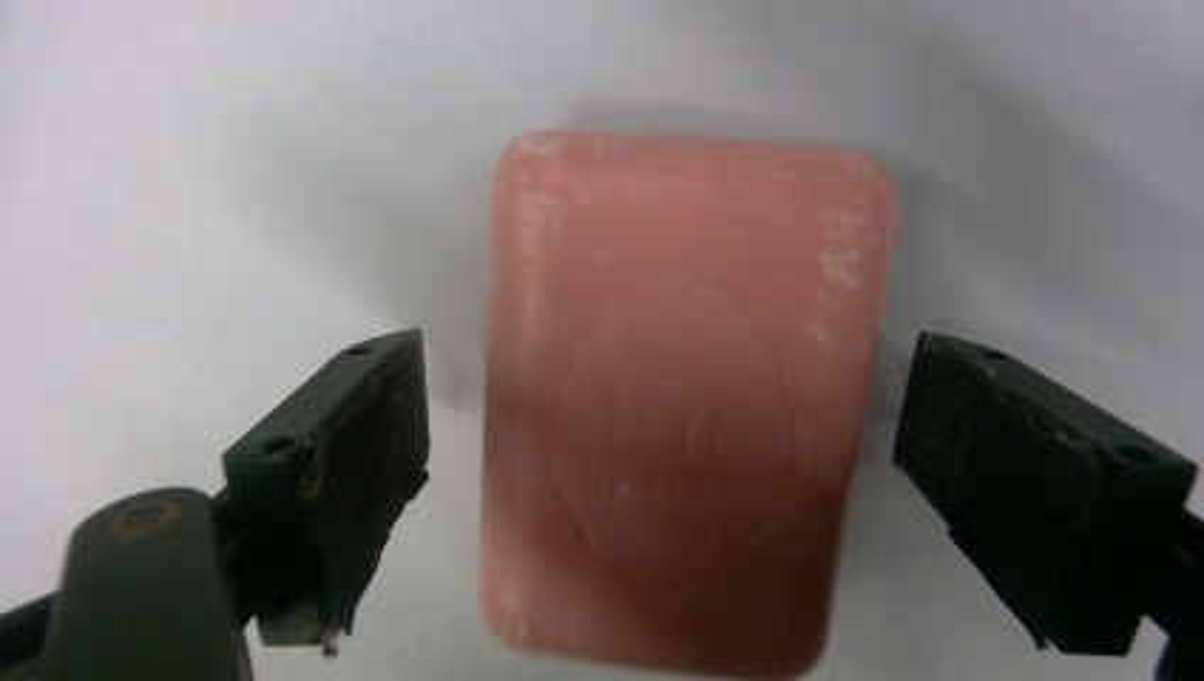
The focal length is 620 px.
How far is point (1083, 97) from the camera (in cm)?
9.8
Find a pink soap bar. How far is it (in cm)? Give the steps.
Pixel: (682, 384)
Edges: (487, 394), (864, 417)
Size in the image = sqrt((864 - 487)**2 + (417 - 394)**2) = 378 px
True size ~ 5.1 cm
Depth = focal length * true size / size in the image = 620 * 5.1 / 378 = 8.4 cm
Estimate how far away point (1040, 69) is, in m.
0.10
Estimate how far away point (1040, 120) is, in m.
0.10
